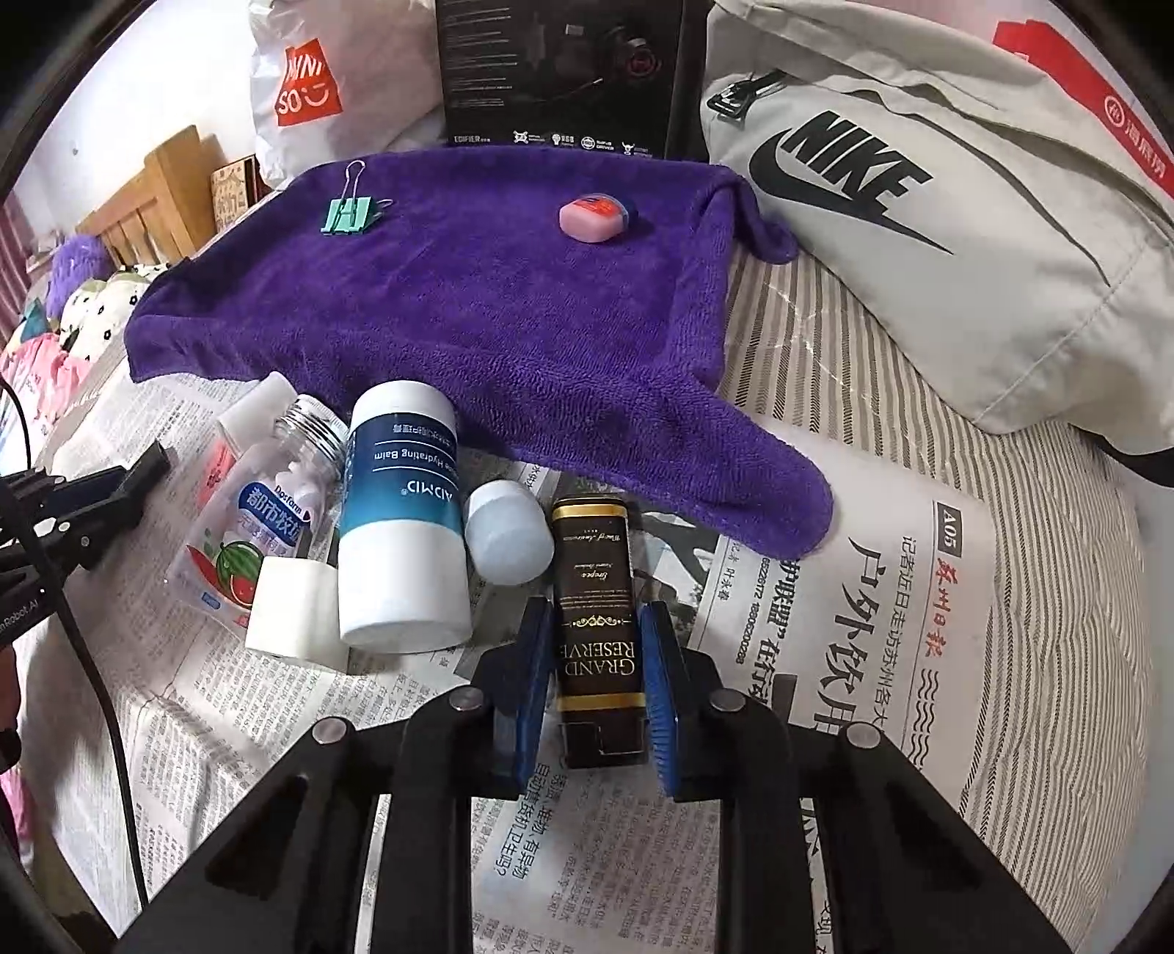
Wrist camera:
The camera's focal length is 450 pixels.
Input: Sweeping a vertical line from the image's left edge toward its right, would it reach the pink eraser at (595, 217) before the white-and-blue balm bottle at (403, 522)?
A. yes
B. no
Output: B
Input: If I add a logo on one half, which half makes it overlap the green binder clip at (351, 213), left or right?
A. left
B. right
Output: A
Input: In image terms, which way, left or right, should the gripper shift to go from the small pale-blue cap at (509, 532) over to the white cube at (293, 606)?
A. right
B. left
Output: B
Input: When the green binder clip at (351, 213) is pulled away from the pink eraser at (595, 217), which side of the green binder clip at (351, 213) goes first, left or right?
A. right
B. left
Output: B
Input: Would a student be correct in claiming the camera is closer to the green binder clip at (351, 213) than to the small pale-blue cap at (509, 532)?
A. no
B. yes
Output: A
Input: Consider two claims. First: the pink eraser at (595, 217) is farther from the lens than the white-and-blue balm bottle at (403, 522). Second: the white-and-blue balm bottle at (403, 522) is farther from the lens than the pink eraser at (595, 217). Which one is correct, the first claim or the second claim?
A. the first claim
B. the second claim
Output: A
